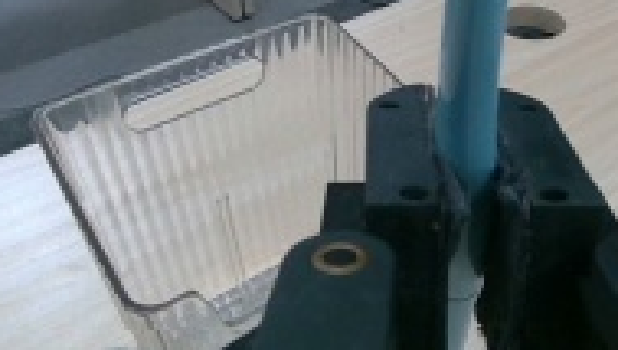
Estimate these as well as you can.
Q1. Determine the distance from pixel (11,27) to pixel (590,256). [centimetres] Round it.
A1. 204 cm.

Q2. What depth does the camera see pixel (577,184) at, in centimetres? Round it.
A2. 8 cm.

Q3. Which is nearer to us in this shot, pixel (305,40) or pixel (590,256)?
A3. Pixel (590,256).

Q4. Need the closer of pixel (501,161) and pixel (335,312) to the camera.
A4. Pixel (335,312).

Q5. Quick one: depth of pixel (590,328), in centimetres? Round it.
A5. 7 cm.

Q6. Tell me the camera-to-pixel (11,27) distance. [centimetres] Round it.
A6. 191 cm.

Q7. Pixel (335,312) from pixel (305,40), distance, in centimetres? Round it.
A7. 21 cm.

